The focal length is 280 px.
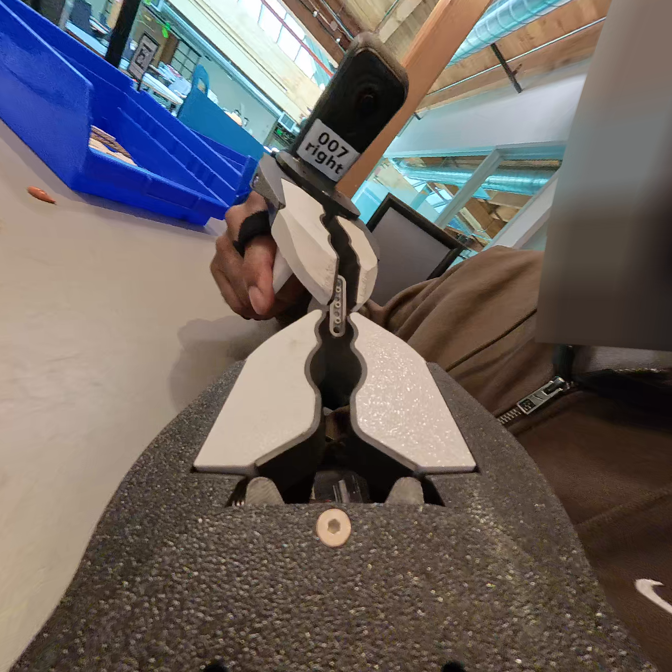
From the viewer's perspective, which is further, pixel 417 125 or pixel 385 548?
pixel 417 125

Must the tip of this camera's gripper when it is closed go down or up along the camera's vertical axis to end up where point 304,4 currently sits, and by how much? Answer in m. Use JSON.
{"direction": "up", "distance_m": 5.183}

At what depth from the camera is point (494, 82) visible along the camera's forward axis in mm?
3334

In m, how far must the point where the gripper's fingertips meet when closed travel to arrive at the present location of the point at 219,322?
0.184

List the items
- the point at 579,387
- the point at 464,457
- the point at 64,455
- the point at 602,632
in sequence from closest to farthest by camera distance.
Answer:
the point at 602,632 < the point at 464,457 < the point at 64,455 < the point at 579,387

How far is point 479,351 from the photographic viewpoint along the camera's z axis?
0.252 m

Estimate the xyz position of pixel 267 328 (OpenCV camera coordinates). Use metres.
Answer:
(-0.082, -0.009, 0.340)

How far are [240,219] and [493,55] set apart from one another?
4.725 m

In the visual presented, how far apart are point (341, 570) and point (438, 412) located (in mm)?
45

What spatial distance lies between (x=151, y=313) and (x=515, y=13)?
2930mm

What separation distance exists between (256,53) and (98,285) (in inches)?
271.23

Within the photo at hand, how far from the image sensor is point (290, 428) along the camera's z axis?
0.072 metres

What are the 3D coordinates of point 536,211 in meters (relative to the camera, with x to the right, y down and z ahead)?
(1.441, -0.895, 2.027)

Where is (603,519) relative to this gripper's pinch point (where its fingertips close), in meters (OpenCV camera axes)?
(0.139, 0.105, 0.002)

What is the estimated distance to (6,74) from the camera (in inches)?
11.44

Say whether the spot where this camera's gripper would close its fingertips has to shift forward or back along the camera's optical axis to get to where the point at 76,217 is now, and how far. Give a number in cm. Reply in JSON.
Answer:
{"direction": "forward", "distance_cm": 12.1}

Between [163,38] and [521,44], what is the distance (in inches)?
212.86

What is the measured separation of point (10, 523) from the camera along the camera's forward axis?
0.102 m

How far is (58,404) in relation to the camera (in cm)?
13.9

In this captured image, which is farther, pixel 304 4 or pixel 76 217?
pixel 304 4

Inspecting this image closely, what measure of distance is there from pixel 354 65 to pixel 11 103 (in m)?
0.390

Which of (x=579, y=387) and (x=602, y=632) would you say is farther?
(x=579, y=387)

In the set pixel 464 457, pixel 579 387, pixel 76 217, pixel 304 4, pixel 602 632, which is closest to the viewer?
pixel 602 632

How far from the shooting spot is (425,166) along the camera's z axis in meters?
4.799

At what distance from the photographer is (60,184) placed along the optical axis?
291 millimetres

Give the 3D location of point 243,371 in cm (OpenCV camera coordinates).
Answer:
(-3.0, 1.1, 9.0)

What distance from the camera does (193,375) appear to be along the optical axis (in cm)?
21.0
